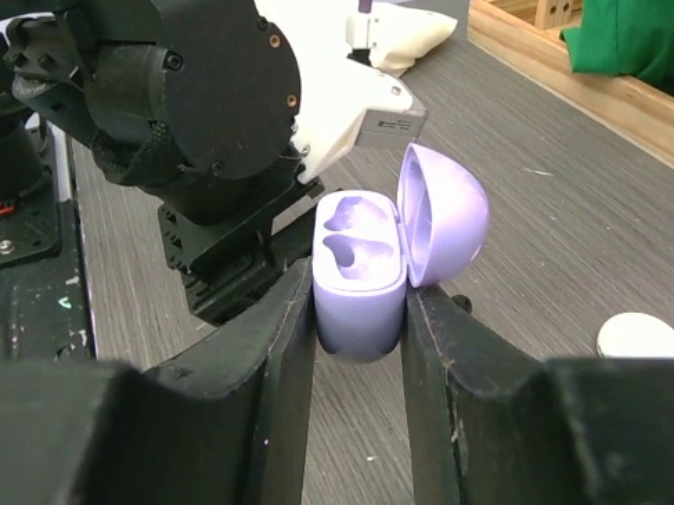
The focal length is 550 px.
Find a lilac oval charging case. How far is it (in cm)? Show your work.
Position in the image: (375, 244)
Edges: (317, 318), (457, 163)
Apparent size = √((457 − 317)² + (318 − 163)²) = 209 px
Real size ≈ 4.5 cm
Distance from the camera = focal length × real size / apparent size = 550 × 4.5 / 209 = 11.8 cm
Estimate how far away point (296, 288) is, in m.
0.120
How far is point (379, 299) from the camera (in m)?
0.110
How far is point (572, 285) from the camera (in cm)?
37.9
